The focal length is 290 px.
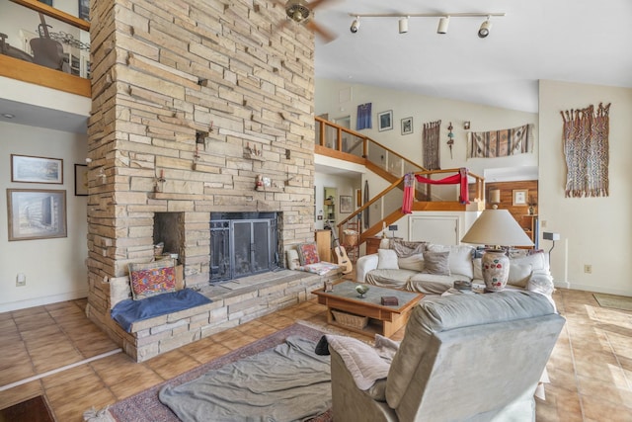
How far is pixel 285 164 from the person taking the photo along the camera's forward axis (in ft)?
16.3

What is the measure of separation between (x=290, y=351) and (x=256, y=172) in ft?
8.71

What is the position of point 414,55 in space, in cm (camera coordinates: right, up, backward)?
(180, 285, -539)

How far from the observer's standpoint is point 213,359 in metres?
2.70

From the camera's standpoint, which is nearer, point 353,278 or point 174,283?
point 174,283

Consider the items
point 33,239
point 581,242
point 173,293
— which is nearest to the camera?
point 173,293

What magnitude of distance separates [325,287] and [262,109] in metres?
2.85

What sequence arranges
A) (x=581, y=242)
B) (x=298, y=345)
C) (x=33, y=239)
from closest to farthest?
(x=298, y=345) < (x=33, y=239) < (x=581, y=242)

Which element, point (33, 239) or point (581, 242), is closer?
point (33, 239)

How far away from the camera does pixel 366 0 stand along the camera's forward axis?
13.3 feet

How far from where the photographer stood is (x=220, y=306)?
3.29 meters

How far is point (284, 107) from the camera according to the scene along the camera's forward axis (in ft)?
16.2

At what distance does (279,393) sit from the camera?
2.14m

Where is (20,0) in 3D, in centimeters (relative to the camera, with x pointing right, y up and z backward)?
(-294, 209, -292)

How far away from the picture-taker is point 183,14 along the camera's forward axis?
3.61 m

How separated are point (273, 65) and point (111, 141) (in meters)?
2.73

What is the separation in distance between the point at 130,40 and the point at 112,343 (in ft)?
10.5

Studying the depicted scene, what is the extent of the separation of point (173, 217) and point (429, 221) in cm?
497

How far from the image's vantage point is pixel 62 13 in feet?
10.6

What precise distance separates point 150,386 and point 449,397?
2193mm

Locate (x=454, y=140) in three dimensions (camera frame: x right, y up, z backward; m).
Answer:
(3.62, 1.83, -7.66)

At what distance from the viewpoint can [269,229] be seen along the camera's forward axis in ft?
15.7
